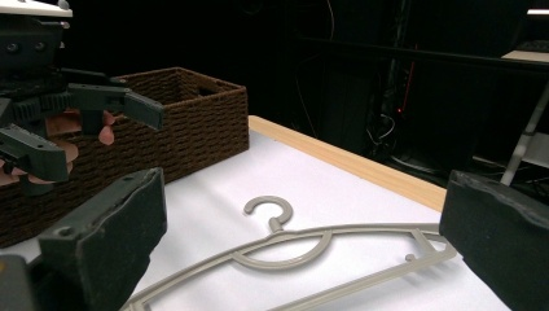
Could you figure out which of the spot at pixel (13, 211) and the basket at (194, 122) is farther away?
The basket at (194, 122).
